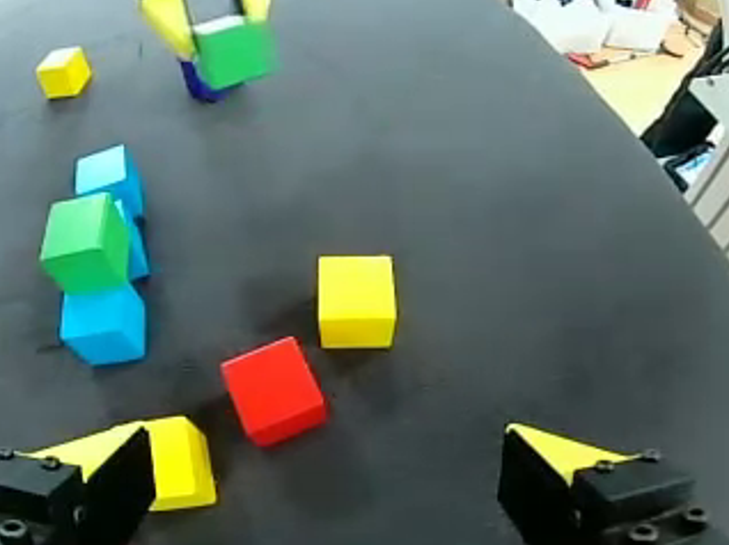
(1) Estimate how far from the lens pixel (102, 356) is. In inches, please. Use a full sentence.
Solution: Seen from the camera, pixel (102, 356) lies at a depth of 7.6 inches.
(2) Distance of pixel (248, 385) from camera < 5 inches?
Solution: No
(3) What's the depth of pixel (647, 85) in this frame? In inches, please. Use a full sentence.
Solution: Pixel (647, 85) is at a depth of 66.1 inches.
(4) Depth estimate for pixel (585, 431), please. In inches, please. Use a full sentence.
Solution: Measured from the camera, pixel (585, 431) is 7.5 inches away.
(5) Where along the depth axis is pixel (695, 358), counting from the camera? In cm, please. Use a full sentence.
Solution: Seen from the camera, pixel (695, 358) lies at a depth of 20.9 centimetres.
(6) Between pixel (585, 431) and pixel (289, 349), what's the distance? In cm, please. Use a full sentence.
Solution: The distance from pixel (585, 431) to pixel (289, 349) is 13.4 centimetres.
